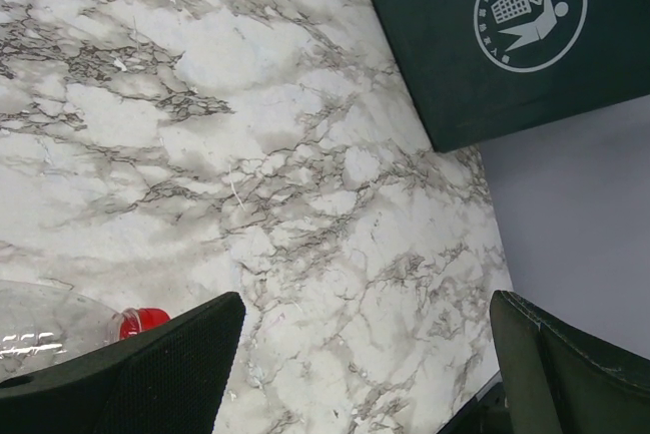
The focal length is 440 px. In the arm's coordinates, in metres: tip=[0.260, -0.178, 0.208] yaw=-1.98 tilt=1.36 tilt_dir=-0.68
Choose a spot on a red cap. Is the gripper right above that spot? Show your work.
Red cap: pixel (136, 318)
Spot straight below the gripper: (116, 348)
Offset right in the image ≈ -0.009 m (measured in the arm's xy plane; from this camera angle, the point appears right of the landing spot)
Offset up in the image ≈ 0.011 m
Image right, in the arm's axes = (cos(yaw), sin(yaw)) = (cos(-1.98), sin(-1.98)) = (-0.398, -0.917)
Image up, in the arm's axes = (-sin(yaw), cos(yaw)) = (0.917, -0.398)
Move = offset right · image right + offset up · image up = -0.009 · (-0.398, -0.917) + 0.011 · (0.917, -0.398) = (0.014, 0.004) m
Goal = tip + move = (0.260, -0.178) + (0.014, 0.004) = (0.274, -0.174) m
Length of the move = √(0.014² + 0.004²) = 0.015 m
Lined up (within 0.02 m)? 0.015 < 0.02, so yes
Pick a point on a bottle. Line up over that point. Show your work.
Bottle: pixel (30, 325)
Spot straight below the gripper: (116, 348)
Offset right in the image ≈ -0.046 m
Offset up in the image ≈ 0.007 m
Image right, in the arm's axes = (cos(yaw), sin(yaw)) = (cos(-1.98), sin(-1.98)) = (-0.398, -0.917)
Image up, in the arm's axes = (-sin(yaw), cos(yaw)) = (0.917, -0.398)
Move = offset right · image right + offset up · image up = -0.046 · (-0.398, -0.917) + 0.007 · (0.917, -0.398) = (0.025, 0.039) m
Goal = tip + move = (0.260, -0.178) + (0.025, 0.039) = (0.285, -0.139) m
Length of the move = √(0.025² + 0.039²) = 0.046 m
Lined up before moving (within 0.02 m)? 0.046 ≥ 0.02, so no
